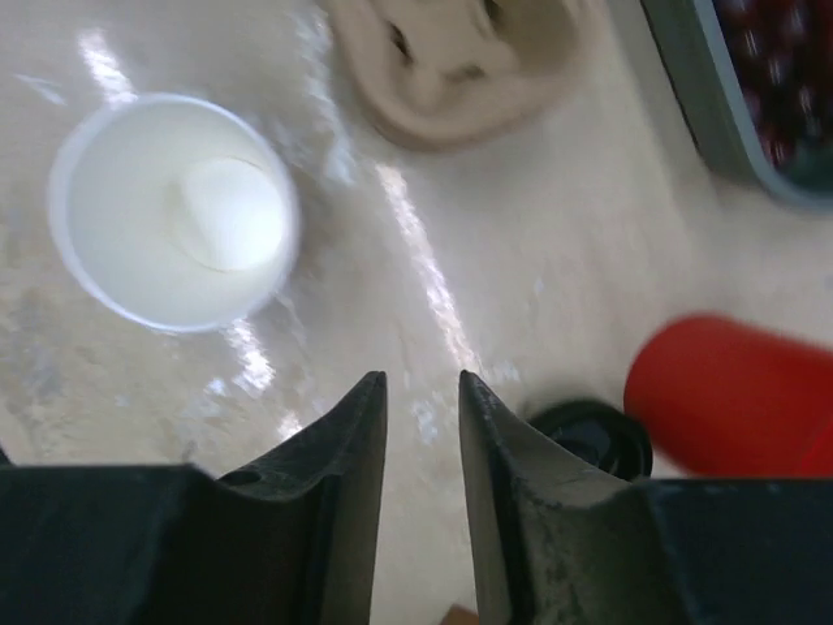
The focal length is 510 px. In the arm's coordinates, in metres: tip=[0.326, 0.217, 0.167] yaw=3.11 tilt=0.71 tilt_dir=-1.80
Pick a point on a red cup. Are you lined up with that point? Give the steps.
Red cup: at (733, 396)
Spot straight below the gripper: (380, 302)
Offset right in the image ≈ 0.171 m
Offset up in the image ≈ -0.040 m
Image right, in the arm's axes = (cos(yaw), sin(yaw)) = (cos(3.11), sin(3.11)) = (-1.000, 0.032)
Image up, in the arm's axes = (-sin(yaw), cos(yaw)) = (-0.032, -1.000)
Move = offset right × image right + offset up × image up = 0.171 × (-1.000, 0.032) + (-0.040) × (-0.032, -1.000) = (-0.170, 0.045) m
New position = tip + move = (0.326, 0.217) + (-0.170, 0.045) = (0.156, 0.262) m
Distance to move = √((-0.170)² + 0.045²) = 0.176 m
Lined up (within 0.02 m)? 0.176 ≥ 0.02, so no
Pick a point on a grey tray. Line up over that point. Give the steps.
Grey tray: at (683, 25)
Spot straight below the gripper: (380, 302)
Offset right in the image ≈ 0.149 m
Offset up in the image ≈ 0.143 m
Image right, in the arm's axes = (cos(yaw), sin(yaw)) = (cos(3.11), sin(3.11)) = (-1.000, 0.032)
Image up, in the arm's axes = (-sin(yaw), cos(yaw)) = (-0.032, -1.000)
Move = offset right × image right + offset up × image up = 0.149 × (-1.000, 0.032) + 0.143 × (-0.032, -1.000) = (-0.154, -0.138) m
New position = tip + move = (0.326, 0.217) + (-0.154, -0.138) = (0.172, 0.079) m
Distance to move = √((-0.154)² + (-0.138)²) = 0.207 m
Lined up already (within 0.02 m)? 0.207 ≥ 0.02, so no
